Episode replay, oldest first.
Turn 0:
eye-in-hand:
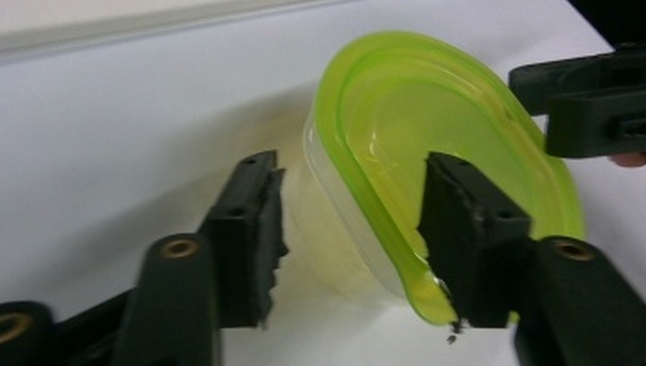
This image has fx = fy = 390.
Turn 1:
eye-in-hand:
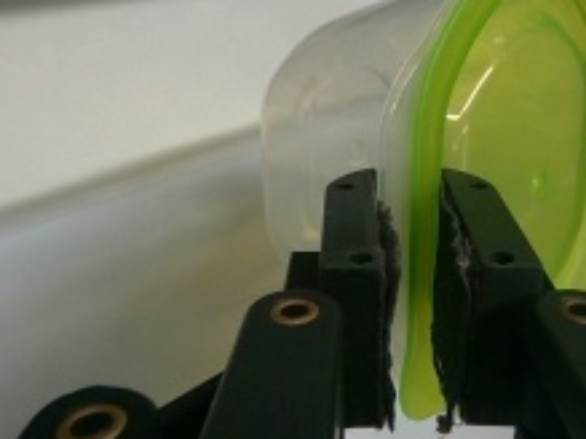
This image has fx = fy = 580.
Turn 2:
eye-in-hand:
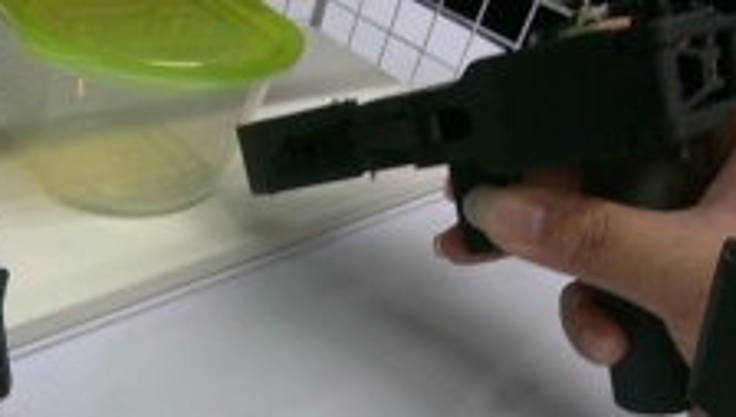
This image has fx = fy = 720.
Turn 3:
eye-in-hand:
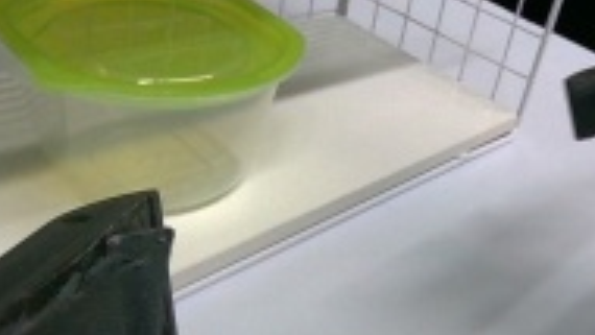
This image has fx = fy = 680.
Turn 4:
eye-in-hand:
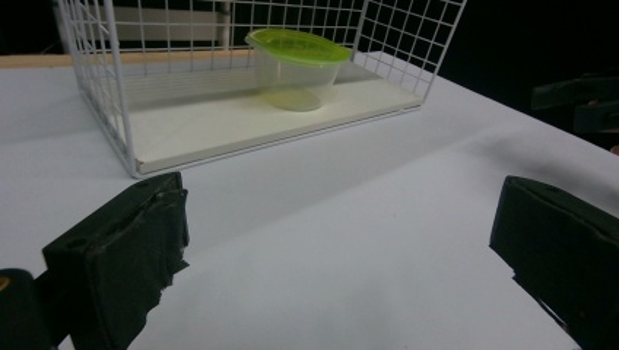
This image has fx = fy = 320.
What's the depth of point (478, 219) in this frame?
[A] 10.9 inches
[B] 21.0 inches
A
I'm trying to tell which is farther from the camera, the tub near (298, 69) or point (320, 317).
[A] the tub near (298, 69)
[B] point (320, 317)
A
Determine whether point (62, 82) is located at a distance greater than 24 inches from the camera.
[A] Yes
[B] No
B
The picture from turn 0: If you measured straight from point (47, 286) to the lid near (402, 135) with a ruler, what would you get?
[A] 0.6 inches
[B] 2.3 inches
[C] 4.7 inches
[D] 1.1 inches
C
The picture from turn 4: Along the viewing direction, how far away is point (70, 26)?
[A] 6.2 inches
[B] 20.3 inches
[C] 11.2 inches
C
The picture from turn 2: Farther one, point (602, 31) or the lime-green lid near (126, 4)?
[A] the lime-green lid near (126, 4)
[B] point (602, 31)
A
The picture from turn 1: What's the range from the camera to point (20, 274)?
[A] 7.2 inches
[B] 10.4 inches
A
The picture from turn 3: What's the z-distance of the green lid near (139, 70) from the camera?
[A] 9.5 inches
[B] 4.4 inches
A
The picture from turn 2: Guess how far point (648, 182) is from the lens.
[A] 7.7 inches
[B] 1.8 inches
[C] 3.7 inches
A
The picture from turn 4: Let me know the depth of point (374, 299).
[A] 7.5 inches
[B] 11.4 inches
A
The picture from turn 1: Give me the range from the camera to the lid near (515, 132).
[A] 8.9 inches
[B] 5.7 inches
B
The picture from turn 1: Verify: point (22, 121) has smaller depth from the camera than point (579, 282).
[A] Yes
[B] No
B
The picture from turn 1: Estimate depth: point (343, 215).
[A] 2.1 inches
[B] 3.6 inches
B
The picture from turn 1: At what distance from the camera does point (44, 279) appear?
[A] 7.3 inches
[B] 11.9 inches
A
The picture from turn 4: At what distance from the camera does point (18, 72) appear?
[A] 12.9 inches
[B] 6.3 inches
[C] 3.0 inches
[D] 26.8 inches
A
